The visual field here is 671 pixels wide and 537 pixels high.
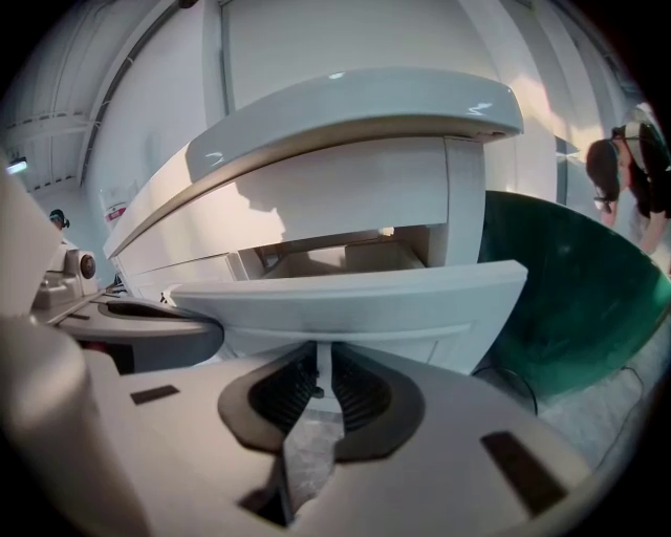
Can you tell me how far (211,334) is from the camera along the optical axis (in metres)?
0.112

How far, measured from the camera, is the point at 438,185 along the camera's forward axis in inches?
5.02

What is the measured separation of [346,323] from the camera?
3.85 inches

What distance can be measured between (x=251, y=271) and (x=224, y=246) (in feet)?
0.212

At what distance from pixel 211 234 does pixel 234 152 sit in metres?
0.130

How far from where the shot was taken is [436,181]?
4.98 inches

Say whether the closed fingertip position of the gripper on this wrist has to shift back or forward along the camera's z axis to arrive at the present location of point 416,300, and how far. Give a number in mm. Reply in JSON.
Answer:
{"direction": "back", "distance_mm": 26}

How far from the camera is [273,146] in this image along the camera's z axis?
108 millimetres

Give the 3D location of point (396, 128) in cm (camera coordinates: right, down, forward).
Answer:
(5.4, -11.4, 9.9)

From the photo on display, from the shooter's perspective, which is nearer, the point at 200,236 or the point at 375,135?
the point at 375,135

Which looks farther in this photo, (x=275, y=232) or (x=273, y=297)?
(x=275, y=232)

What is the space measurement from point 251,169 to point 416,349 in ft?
0.740

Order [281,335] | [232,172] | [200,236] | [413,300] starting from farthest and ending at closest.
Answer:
1. [200,236]
2. [232,172]
3. [281,335]
4. [413,300]

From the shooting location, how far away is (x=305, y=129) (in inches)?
3.78

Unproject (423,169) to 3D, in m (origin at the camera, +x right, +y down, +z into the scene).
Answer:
(0.087, -0.094, 0.124)

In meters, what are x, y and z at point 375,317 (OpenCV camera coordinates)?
(0.027, 0.030, 0.092)

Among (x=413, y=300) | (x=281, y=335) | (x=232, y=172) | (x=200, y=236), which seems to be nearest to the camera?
(x=413, y=300)

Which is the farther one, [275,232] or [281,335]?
[275,232]

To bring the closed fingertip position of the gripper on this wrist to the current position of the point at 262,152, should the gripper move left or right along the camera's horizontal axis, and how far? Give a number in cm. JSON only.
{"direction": "left", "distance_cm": 5.3}

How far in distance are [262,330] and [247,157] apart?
0.489 ft

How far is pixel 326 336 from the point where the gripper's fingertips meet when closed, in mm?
7

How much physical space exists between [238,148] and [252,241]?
10.9 cm

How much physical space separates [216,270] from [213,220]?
0.081 meters

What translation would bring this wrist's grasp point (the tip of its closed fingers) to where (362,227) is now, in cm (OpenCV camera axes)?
(3.9, -9.5, 5.4)

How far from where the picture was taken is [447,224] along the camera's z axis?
5.72 inches

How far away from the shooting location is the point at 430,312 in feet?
0.273

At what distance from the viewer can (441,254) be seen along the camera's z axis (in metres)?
0.164
